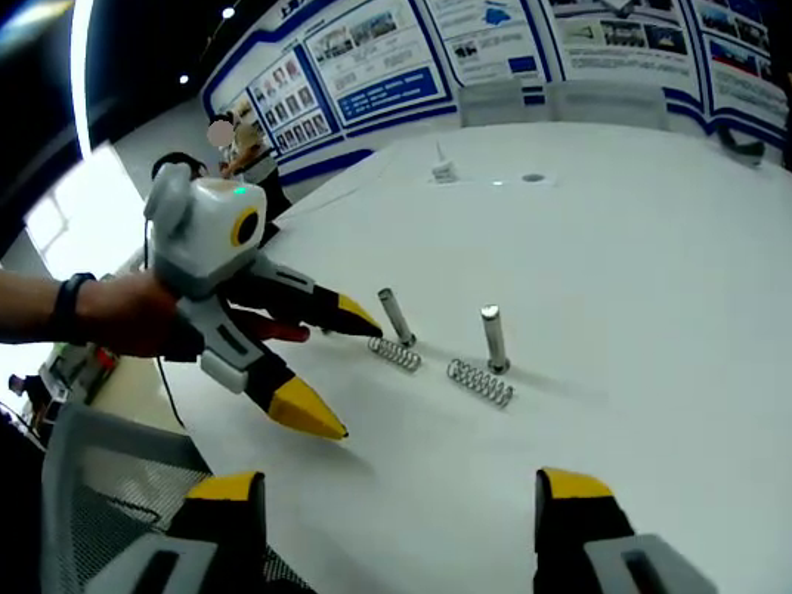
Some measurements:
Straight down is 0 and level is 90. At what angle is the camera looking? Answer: 55 degrees
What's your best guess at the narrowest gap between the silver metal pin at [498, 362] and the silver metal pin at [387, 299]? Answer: 7.3 cm
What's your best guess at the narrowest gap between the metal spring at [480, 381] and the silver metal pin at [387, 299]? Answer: 4.5 cm
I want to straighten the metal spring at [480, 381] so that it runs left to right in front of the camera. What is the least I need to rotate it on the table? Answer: 46 degrees
